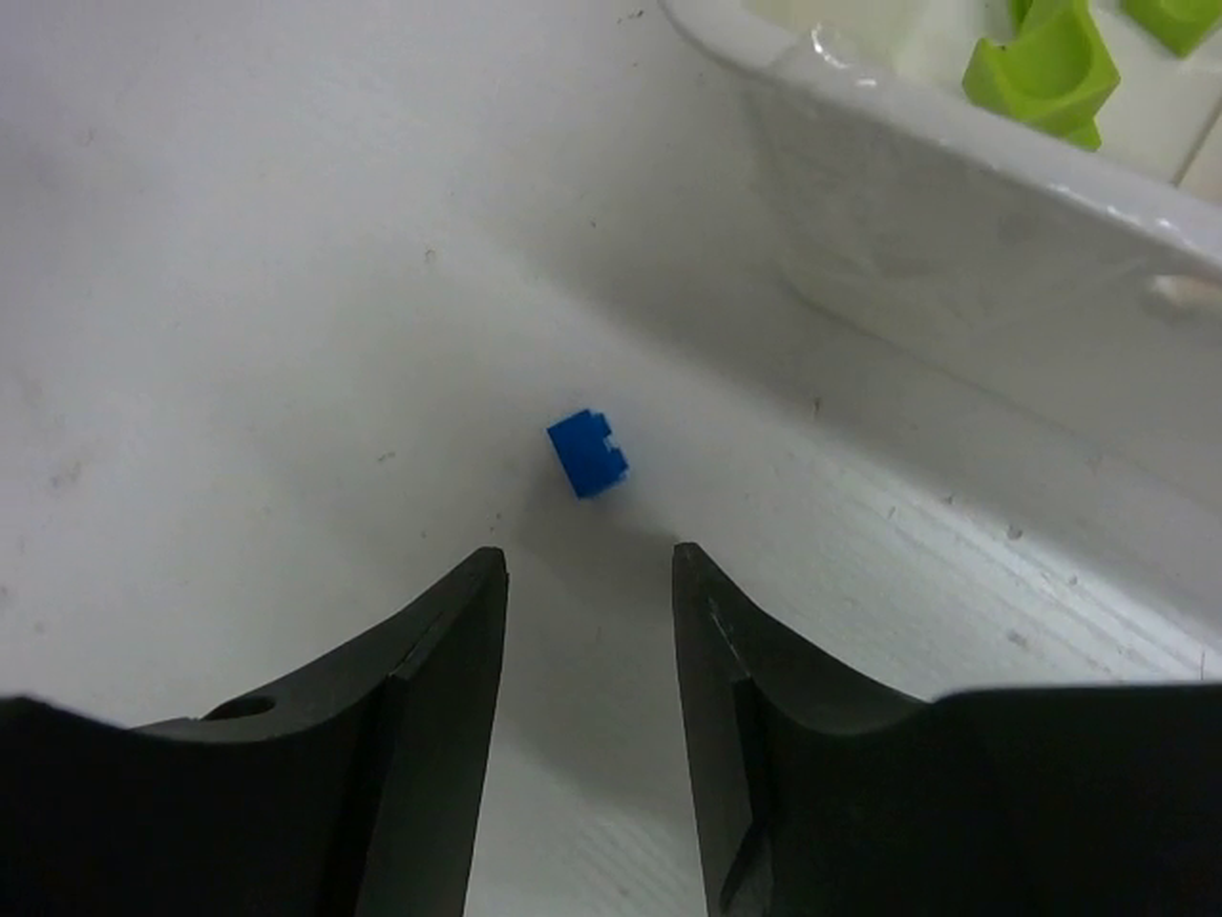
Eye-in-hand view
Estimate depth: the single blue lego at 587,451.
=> 15.2 centimeters
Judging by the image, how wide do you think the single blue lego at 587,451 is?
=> 1.1 centimeters
